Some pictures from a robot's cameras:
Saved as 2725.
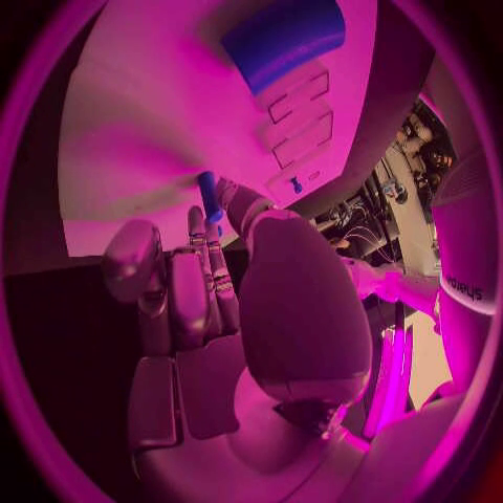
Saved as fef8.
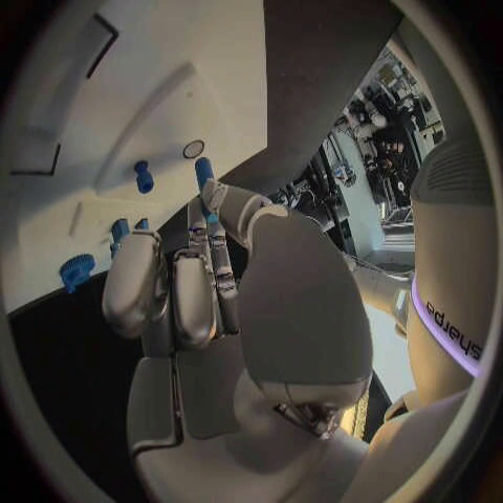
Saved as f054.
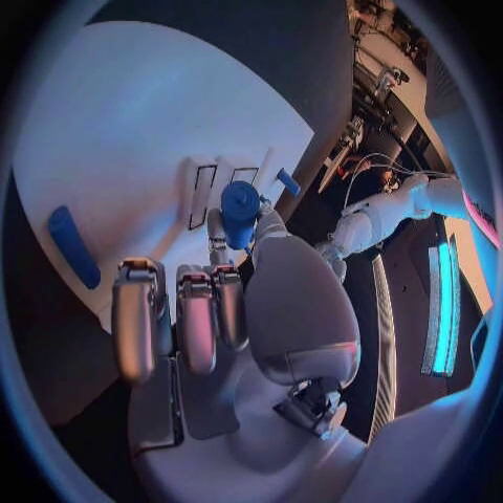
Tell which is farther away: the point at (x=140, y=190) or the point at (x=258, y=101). That's the point at (x=258, y=101).
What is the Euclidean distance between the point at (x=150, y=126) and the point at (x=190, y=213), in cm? About 6.8 centimetres apart.
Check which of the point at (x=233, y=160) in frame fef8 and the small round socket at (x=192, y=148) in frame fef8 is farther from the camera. The point at (x=233, y=160) in frame fef8 sits farther back.
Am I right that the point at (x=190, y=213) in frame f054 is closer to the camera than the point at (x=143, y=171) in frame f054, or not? No
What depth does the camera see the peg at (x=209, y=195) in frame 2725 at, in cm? That's 11.8 centimetres.
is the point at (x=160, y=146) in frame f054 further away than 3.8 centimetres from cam Yes
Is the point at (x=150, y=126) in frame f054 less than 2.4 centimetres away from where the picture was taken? No
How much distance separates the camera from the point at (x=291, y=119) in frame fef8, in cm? Its depth is about 16.4 centimetres.
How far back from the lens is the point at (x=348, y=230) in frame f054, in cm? The depth is 31.9 centimetres.
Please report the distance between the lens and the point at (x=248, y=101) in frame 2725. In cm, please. The depth is 8.5 centimetres.
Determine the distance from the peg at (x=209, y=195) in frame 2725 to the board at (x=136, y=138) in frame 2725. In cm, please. About 7.2 centimetres.
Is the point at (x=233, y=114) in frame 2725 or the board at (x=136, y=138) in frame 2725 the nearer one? The board at (x=136, y=138) in frame 2725 sits closer.
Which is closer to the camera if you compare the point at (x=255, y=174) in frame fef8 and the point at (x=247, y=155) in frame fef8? The point at (x=247, y=155) in frame fef8 is the nearer one.
